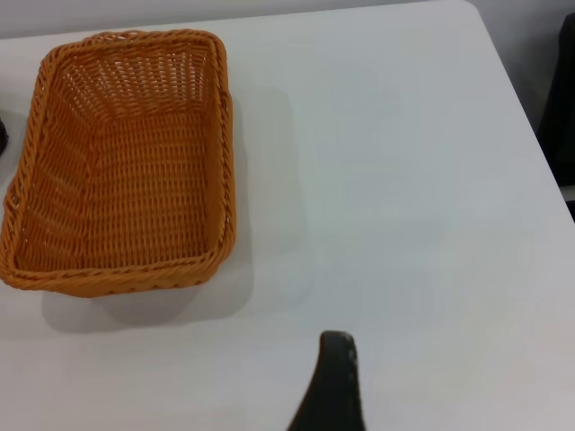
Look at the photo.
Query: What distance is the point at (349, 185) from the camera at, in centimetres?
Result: It's about 57.8 cm away.
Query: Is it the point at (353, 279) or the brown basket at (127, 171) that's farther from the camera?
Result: My answer is the brown basket at (127, 171).
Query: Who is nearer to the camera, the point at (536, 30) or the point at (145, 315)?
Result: The closer one is the point at (145, 315).
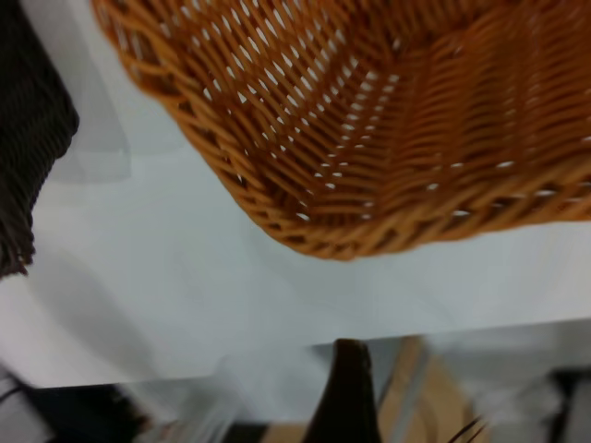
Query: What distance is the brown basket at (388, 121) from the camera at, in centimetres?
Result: It's about 22.3 cm away.
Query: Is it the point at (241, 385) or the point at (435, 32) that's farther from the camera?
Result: My answer is the point at (241, 385).
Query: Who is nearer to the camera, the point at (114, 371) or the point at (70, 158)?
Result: The closer one is the point at (70, 158).
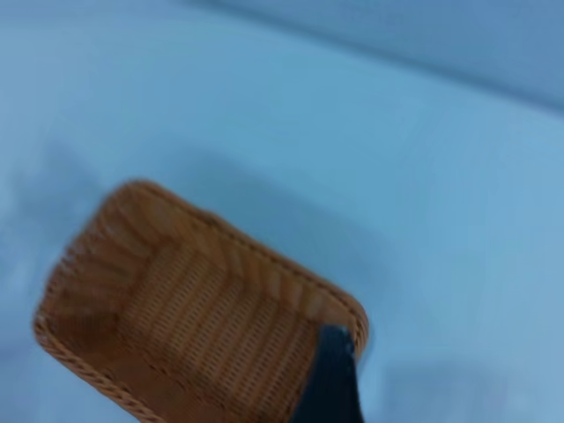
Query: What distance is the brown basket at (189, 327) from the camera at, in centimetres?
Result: It's about 61.7 cm away.
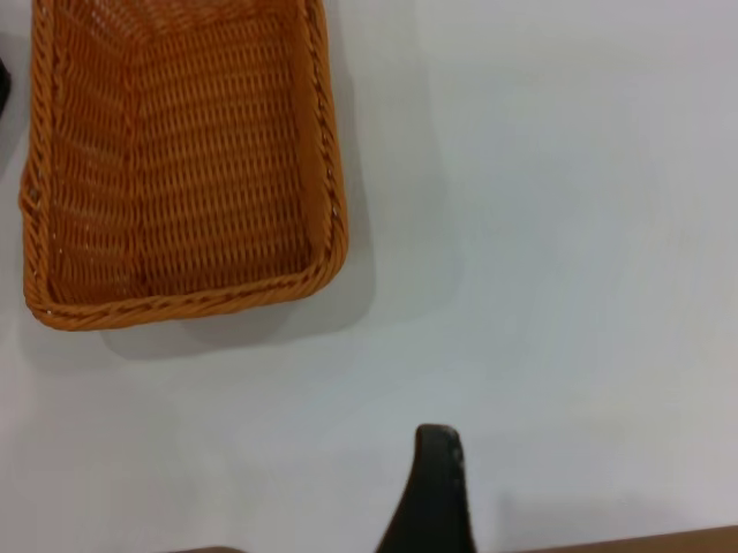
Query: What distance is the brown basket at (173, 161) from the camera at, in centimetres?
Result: It's about 52.9 cm away.
